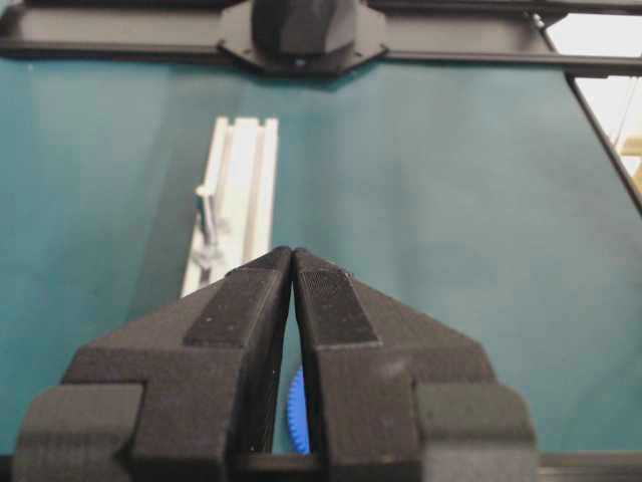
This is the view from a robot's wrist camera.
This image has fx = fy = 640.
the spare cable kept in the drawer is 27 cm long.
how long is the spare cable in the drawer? 27 cm
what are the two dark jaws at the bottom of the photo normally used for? gripping and picking things up
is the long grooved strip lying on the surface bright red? no, it's white
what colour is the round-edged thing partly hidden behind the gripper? it's blue.
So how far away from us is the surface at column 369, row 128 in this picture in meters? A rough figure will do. 0.67
